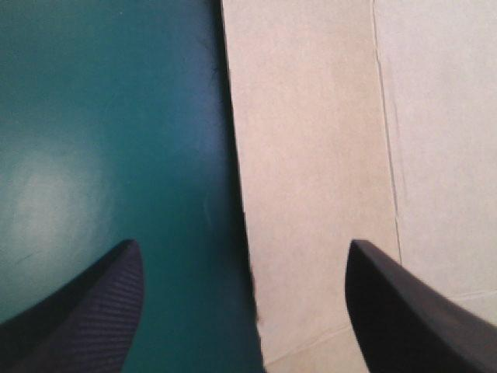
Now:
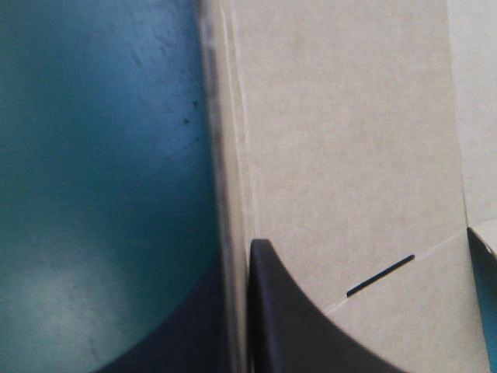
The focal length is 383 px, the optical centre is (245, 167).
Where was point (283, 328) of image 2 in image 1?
on the gripper
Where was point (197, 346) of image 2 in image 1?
on the gripper
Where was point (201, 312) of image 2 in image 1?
on the gripper
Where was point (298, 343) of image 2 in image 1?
on the gripper
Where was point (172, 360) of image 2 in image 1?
on the gripper
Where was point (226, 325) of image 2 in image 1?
on the gripper
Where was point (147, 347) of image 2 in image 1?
on the gripper
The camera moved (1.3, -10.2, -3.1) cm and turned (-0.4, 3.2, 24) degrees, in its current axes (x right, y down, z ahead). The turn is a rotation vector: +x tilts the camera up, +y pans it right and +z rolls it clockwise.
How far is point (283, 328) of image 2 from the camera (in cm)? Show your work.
Same point in image 1: it moves with the camera, so can't triangulate
Depth by eye ~ 7.1 cm
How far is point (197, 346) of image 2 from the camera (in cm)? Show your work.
Same point in image 1: it moves with the camera, so can't triangulate
Depth by eye ~ 6.5 cm
